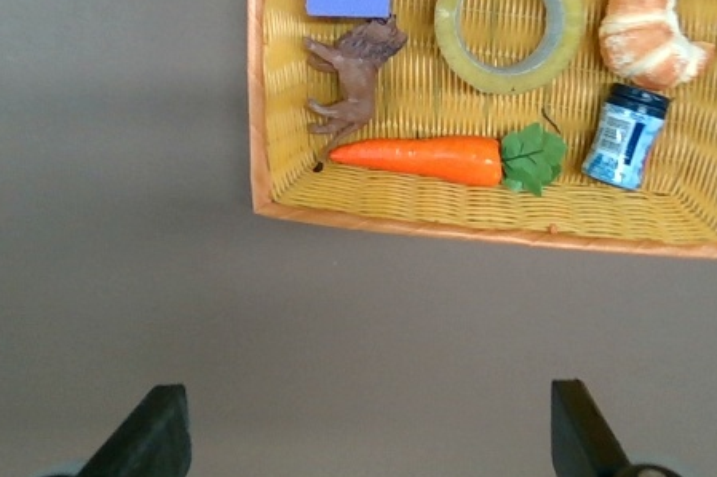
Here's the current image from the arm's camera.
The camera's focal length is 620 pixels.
> To place a caption next to the croissant outside the gap between the croissant and the gripper, should it sit to the right or left of the croissant?
Right
> Should a centred tool travel towards or away from the left side of the frame to grab the croissant?
Away from
